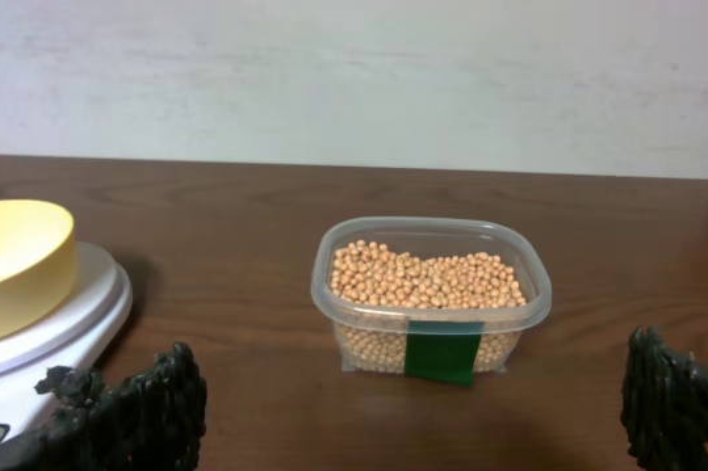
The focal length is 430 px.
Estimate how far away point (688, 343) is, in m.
0.347
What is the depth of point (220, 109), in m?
0.565
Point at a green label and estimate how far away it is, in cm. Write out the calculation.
Location: (439, 353)
Opposite edges: (406, 346), (475, 354)
Size in the image = √((475 − 406)² + (354 − 346)²) = 69 px
Physical size ≈ 4.6 cm
Distance = focal length × physical size / size in the image = 430 × 4.6 / 69 = 28.7 cm
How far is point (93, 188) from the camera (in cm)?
52.5
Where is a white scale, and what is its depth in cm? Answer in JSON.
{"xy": [68, 336], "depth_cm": 27.8}
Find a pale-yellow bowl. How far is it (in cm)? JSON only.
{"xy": [30, 243], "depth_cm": 31.3}
